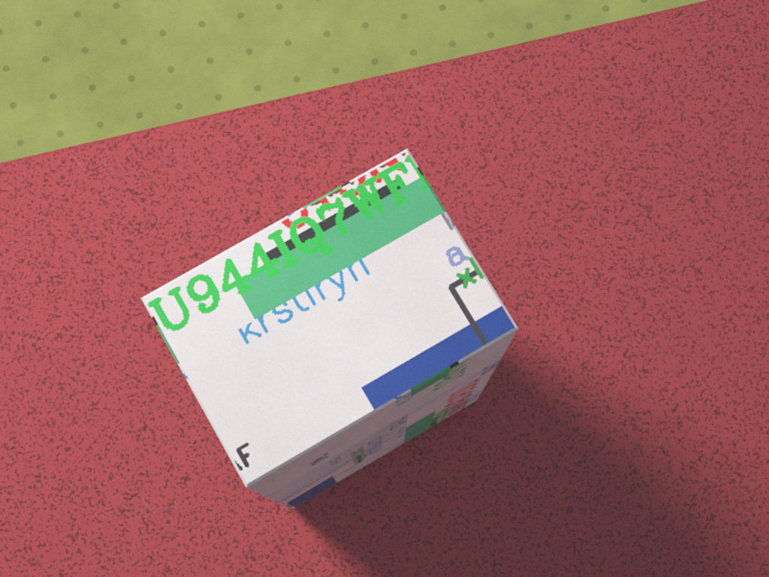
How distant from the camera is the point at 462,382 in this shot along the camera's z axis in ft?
1.411

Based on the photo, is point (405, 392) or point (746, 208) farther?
point (746, 208)

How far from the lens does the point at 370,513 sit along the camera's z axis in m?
0.538

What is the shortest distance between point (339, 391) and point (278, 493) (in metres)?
0.082

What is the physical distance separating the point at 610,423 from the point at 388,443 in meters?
0.107

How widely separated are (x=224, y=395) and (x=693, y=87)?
1.011ft

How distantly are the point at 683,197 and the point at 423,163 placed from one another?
4.66 inches

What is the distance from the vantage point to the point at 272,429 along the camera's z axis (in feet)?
1.199

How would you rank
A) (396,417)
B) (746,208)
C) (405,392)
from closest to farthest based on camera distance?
1. (405,392)
2. (396,417)
3. (746,208)

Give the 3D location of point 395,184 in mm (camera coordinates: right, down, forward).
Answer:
(3, -32, 381)

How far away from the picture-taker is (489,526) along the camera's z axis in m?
0.537

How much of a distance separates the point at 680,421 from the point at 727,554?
0.059 metres

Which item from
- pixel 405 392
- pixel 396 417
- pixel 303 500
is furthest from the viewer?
pixel 303 500

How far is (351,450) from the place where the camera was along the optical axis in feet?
1.437

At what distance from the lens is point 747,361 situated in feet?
1.808

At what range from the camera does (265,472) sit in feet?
1.191

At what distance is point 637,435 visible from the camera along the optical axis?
0.544 meters

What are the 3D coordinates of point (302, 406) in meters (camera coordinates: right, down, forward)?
(-0.024, 0.035, 0.367)

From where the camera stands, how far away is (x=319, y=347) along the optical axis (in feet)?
1.215

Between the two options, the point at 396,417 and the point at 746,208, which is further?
the point at 746,208

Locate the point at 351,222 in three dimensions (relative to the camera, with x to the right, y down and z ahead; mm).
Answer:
(-10, -20, 378)

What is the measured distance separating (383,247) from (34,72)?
97.7 cm

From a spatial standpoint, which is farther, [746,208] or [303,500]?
[746,208]
